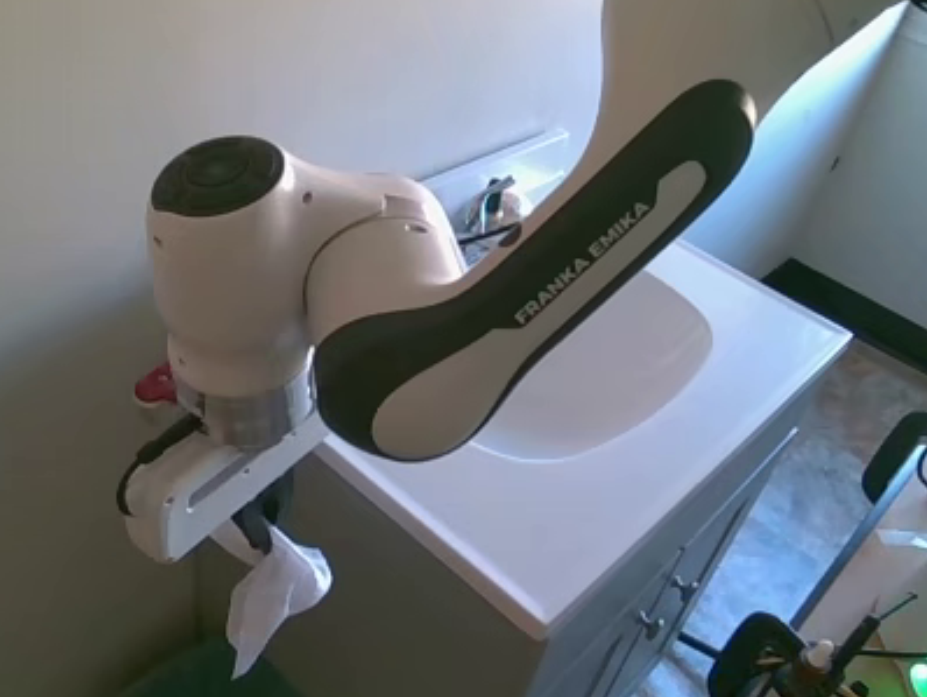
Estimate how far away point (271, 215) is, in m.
0.47
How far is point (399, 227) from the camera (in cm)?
51.0
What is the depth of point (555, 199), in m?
0.44
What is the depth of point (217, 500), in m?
0.62
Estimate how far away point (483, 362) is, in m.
0.46
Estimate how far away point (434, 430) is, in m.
0.47
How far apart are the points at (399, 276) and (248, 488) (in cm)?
22.8
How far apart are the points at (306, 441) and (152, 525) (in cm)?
13.4
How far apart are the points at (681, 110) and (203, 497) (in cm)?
37.2
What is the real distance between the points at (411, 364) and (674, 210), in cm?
14.8
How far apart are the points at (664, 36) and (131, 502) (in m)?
0.40
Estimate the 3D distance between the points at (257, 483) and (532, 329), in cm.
26.6
